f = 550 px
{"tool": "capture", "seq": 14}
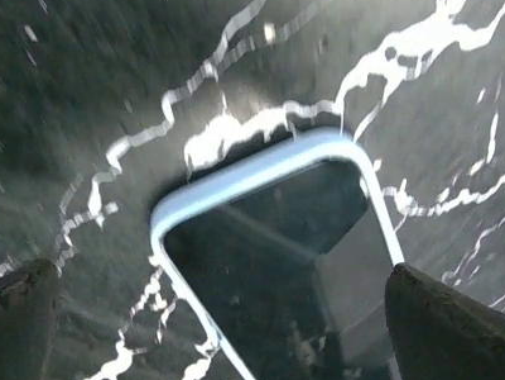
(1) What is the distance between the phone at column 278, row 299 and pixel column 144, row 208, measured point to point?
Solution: Roughly 61 mm
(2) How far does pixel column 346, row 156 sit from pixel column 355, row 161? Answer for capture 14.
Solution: Roughly 3 mm
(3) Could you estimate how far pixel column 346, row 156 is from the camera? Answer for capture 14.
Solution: Roughly 171 mm
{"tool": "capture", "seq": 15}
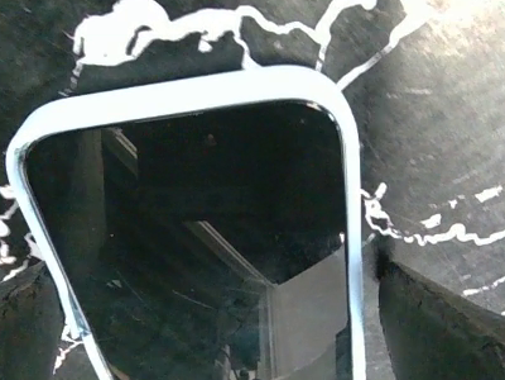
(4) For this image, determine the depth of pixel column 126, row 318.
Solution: Roughly 150 mm
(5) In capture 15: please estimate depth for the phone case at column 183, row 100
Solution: Roughly 118 mm
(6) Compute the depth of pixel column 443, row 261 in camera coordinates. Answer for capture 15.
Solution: Roughly 149 mm
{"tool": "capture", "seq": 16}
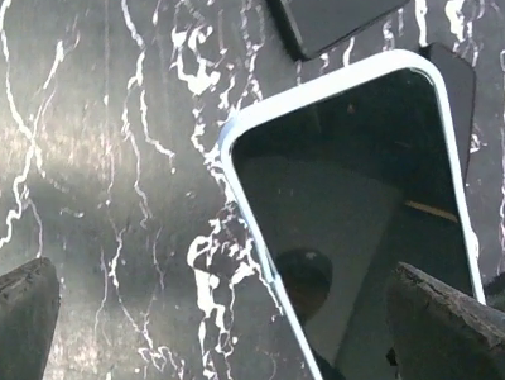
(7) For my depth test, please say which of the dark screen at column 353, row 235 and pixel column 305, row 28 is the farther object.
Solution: Pixel column 305, row 28
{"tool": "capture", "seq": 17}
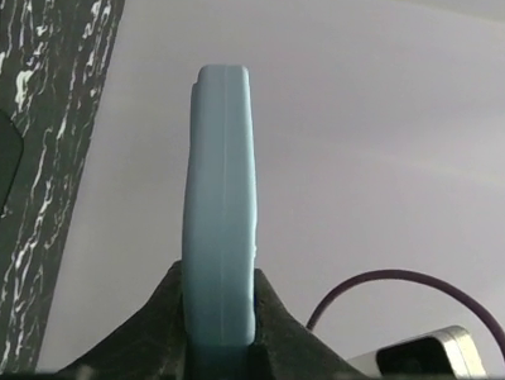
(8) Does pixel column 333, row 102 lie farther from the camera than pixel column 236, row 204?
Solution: Yes
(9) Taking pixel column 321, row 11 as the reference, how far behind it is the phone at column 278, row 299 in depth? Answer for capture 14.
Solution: Roughly 46 mm
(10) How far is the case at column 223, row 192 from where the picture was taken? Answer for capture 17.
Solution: Roughly 101 mm
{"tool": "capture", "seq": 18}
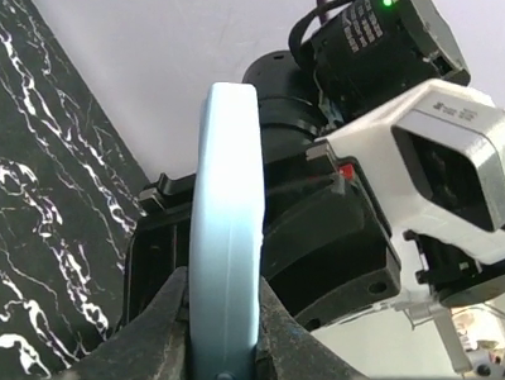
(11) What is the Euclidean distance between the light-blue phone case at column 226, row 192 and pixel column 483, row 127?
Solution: Roughly 126 mm
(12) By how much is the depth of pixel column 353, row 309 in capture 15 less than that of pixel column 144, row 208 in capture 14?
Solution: 32 mm
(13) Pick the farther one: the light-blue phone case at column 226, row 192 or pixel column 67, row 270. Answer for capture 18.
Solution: Pixel column 67, row 270
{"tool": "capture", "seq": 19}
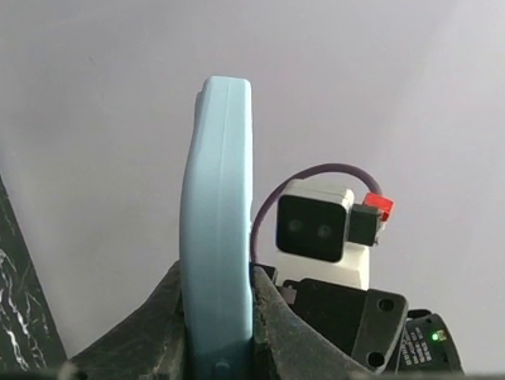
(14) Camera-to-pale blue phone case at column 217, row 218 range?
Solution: Roughly 98 mm
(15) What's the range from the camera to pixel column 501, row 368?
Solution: Roughly 801 mm
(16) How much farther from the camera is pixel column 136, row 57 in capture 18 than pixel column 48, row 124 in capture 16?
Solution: 476 mm
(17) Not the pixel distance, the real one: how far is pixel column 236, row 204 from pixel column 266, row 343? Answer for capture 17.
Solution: Roughly 25 mm
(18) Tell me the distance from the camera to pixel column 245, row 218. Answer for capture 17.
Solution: Roughly 98 mm
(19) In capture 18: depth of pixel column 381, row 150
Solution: Roughly 225 mm
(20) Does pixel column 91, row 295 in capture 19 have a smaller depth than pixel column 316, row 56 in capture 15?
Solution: No
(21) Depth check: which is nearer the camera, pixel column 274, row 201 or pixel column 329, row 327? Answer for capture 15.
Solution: Pixel column 274, row 201
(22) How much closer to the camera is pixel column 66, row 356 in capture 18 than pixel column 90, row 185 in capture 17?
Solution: 259 mm
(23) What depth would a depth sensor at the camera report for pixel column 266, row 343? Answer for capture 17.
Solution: Roughly 89 mm
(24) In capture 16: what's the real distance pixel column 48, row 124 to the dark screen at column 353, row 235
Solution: Roughly 184 mm
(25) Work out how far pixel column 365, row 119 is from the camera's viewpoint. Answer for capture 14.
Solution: Roughly 178 mm
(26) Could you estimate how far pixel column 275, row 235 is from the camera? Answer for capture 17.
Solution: Roughly 786 mm
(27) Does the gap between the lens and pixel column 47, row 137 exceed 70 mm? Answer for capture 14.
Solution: Yes
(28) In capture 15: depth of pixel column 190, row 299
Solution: Roughly 147 mm
